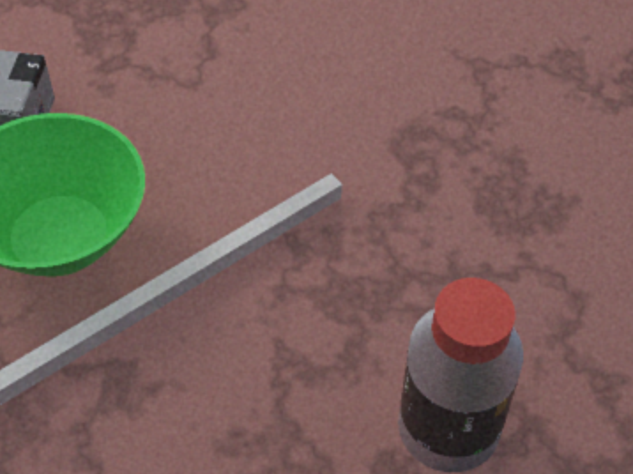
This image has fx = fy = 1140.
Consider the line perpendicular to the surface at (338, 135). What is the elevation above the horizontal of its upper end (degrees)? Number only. 90
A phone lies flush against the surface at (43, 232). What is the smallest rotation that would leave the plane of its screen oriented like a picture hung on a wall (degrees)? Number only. 90
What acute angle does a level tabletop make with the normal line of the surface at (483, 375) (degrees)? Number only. 28
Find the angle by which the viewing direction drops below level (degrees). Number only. 54
